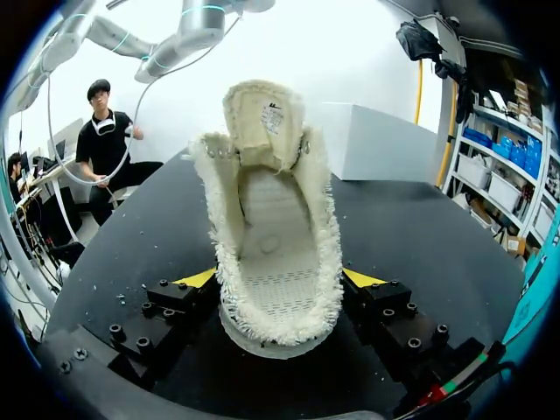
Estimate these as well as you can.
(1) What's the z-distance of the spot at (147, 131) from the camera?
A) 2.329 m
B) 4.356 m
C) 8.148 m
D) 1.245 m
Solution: D
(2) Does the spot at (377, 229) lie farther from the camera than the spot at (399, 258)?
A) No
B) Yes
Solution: B
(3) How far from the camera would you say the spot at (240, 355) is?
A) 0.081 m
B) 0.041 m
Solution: A
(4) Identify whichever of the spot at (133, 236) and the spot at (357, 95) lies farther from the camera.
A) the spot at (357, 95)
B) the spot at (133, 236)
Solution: A
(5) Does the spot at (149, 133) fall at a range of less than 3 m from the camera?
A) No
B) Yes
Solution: B
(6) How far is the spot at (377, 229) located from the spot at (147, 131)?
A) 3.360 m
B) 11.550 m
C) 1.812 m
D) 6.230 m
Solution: C
